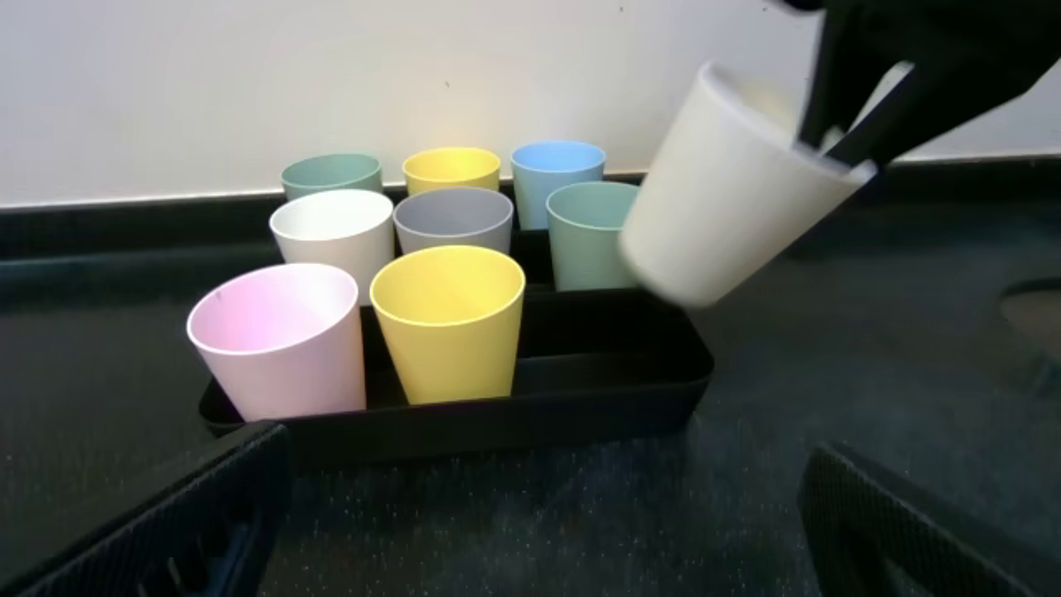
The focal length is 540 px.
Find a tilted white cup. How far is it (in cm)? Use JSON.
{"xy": [730, 189], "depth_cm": 20.0}
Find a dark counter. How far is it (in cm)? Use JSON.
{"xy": [862, 365], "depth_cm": 34.0}
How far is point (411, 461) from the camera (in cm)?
28.1
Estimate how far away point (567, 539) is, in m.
0.242
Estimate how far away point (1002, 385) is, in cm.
32.3
